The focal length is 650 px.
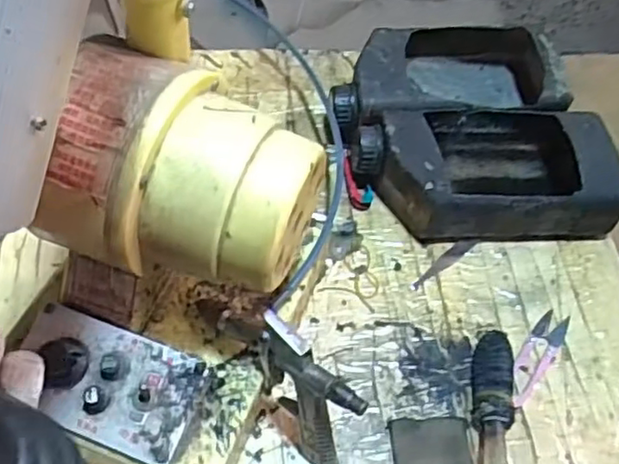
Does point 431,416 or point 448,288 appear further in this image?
point 448,288

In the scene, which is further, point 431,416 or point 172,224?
point 431,416

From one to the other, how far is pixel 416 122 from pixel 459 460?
0.28 metres

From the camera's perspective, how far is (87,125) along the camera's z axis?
0.32 meters

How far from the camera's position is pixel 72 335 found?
402mm

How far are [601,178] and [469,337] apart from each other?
0.18m

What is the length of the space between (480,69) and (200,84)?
420mm

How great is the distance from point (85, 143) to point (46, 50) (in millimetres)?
122

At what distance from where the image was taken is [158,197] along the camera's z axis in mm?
333

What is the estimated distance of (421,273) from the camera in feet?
1.79

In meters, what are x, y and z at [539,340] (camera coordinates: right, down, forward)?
(0.183, 0.086, 0.520)

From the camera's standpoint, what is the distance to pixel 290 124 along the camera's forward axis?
0.64 m

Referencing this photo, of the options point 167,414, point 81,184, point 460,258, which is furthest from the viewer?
point 460,258

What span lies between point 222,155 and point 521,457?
30.6 centimetres

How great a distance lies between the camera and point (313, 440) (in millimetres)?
426

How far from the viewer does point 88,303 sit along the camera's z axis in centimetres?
42.2

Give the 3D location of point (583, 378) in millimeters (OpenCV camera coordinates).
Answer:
(211, 113, 504)

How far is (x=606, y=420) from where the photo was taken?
485 mm

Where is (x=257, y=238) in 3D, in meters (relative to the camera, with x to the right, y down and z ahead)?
(-0.026, 0.003, 0.333)

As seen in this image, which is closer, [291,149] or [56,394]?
[291,149]

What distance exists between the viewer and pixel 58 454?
0.899 feet

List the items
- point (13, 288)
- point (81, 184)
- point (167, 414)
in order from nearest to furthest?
point (81, 184), point (167, 414), point (13, 288)

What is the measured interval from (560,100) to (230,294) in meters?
0.36
